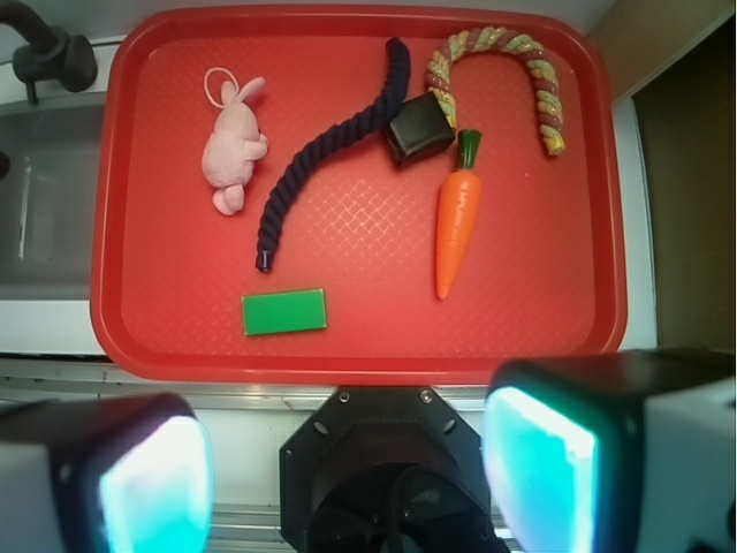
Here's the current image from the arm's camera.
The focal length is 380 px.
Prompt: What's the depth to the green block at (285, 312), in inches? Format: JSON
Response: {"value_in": 10.8}

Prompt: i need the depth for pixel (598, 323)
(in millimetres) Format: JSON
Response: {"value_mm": 281}

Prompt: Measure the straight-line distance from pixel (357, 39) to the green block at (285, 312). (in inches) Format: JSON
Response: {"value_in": 8.9}

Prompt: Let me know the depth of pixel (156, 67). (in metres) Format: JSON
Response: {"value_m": 0.296}

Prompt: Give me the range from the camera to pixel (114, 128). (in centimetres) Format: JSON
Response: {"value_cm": 27.8}

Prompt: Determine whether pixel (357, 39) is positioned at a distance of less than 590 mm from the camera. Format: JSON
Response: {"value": true}

